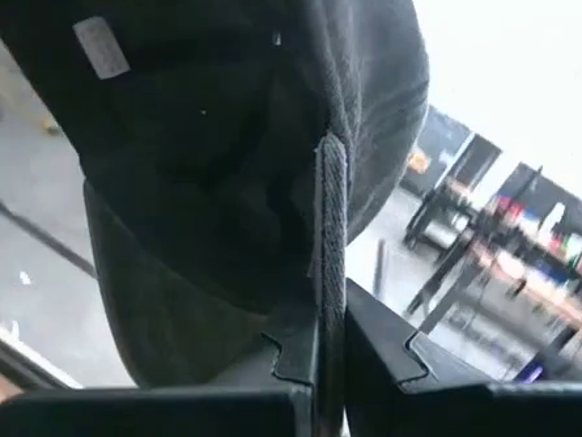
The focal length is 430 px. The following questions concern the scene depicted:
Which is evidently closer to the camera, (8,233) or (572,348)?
(8,233)

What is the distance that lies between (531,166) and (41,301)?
135.12 inches

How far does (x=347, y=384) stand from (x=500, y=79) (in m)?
3.723

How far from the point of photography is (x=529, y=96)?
3239mm

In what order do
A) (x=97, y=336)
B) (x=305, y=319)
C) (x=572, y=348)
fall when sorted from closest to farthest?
1. (x=305, y=319)
2. (x=97, y=336)
3. (x=572, y=348)

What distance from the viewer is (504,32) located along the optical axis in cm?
316.4

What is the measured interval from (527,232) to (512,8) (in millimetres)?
1691

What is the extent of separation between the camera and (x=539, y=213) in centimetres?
333.6

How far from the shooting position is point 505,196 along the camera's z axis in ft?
11.138

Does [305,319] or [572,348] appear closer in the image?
[305,319]

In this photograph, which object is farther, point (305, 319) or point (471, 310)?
point (471, 310)

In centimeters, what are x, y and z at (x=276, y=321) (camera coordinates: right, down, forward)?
(-0.3, 1.9, 7.8)

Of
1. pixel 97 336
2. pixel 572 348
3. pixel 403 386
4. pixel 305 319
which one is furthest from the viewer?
pixel 572 348

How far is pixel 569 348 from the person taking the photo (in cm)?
301.8

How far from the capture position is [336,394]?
0.084 metres

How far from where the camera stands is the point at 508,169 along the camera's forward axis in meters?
3.383

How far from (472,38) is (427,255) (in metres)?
1.772

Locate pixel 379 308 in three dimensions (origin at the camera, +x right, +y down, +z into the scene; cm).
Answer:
(1.8, 1.8, 8.4)

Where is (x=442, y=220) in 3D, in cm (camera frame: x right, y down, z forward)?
(128.4, 1.7, 358.0)

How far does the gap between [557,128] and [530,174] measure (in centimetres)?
39.1

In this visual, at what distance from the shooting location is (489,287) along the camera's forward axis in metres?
3.189

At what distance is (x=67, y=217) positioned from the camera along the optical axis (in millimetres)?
2348

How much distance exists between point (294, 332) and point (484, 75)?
371.3 centimetres
